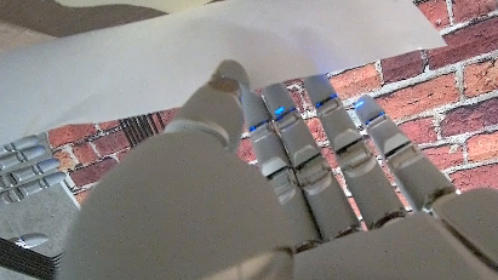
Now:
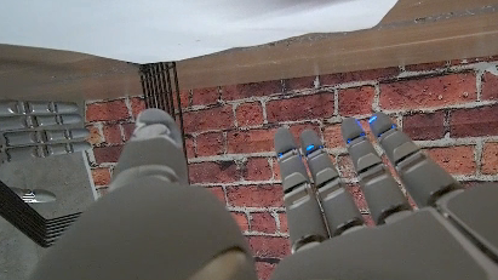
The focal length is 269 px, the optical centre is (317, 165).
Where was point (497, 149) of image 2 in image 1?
[477, 70]
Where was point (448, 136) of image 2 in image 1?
[428, 69]
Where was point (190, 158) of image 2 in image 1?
hidden
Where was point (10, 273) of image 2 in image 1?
out of view
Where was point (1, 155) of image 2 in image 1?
out of view
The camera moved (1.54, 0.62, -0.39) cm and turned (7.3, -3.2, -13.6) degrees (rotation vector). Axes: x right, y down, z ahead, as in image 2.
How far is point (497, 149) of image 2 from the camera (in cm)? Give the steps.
In image 1: (477, 70)
Lens distortion: small, but non-square pixels can throw off triangulation
Depth: about 56.6 cm
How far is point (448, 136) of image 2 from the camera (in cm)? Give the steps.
In image 1: (428, 69)
Lens distortion: small, but non-square pixels can throw off triangulation
Depth: about 58.5 cm
